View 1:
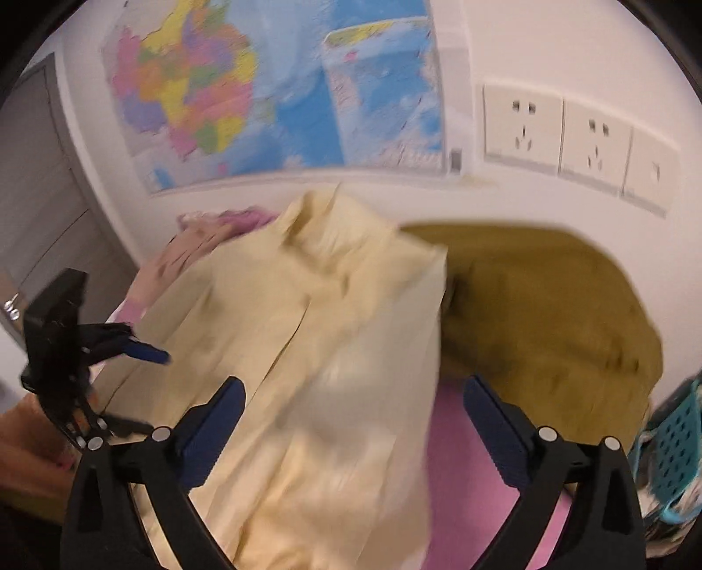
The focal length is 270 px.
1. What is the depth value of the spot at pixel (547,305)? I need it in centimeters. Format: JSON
{"result_cm": 20.3}
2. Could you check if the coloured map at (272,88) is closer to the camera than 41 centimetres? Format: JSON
{"result": true}
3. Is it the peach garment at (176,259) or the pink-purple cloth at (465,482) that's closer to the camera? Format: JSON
{"result": "pink-purple cloth"}
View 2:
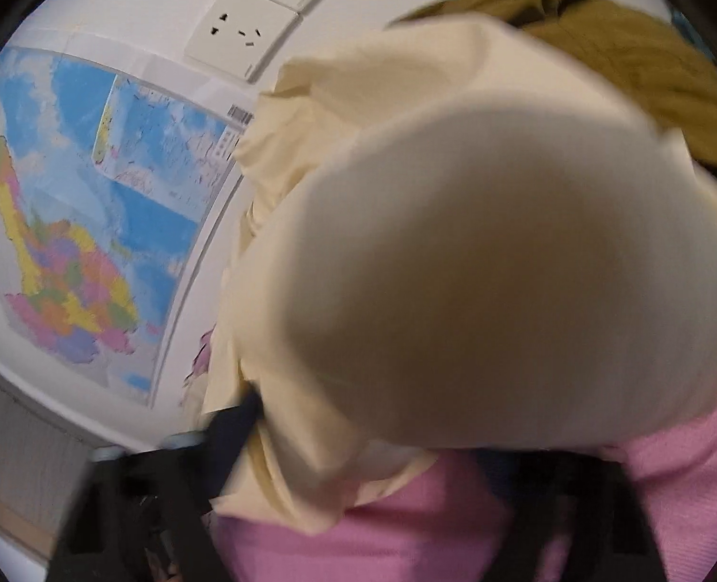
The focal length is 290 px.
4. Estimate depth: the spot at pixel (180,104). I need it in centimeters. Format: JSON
{"result_cm": 18.8}
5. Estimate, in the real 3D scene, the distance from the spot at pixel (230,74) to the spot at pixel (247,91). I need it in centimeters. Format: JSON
{"result_cm": 2.3}
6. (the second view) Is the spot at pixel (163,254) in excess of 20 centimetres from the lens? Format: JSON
{"result": true}
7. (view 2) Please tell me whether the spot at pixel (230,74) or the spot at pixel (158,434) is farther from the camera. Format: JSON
{"result": "spot at pixel (158,434)"}
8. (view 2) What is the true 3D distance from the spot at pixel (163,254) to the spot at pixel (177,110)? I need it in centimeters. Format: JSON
{"result_cm": 19.3}
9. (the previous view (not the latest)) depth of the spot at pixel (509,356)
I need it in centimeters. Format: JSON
{"result_cm": 21.3}
